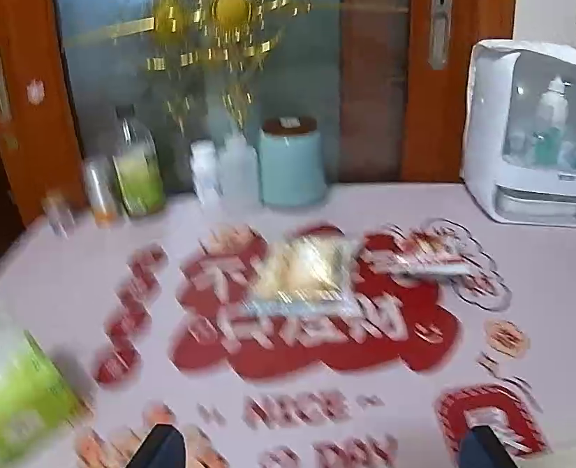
(1) In three-dimensional space, how far apart are the point at (380, 454) and the point at (366, 37)? (Unit: centimetres) A rough figure will do.
Solution: 65 centimetres
(2) how far away is the point at (174, 177) from the point at (42, 416)
(Unit: centimetres) A rough figure will do.
Solution: 53 centimetres
(3) Find which of the point at (380, 454) and the point at (362, 225) lies farther from the camera.
Solution: the point at (362, 225)
(4) Please verify whether the lens is less than 35 centimetres from the point at (329, 227). Write 1 for yes and 0 for no.
Solution: 0
(5) Is the point at (7, 445) more in the foreground than the point at (366, 37)? Write 1 for yes and 0 for no.
Solution: 1
(6) What's the z-distance of the point at (174, 177) from the camera? (Unit: centimetres) A rough figure will do.
Solution: 79 centimetres
(7) depth from camera for the point at (42, 416)
(Unit: centimetres) A rough figure will do.
Solution: 33 centimetres
(8) Judging from the image, how far is the point at (329, 227) from the point at (7, 445)? (Unit: centimetres) A rough figure will do.
Solution: 52 centimetres
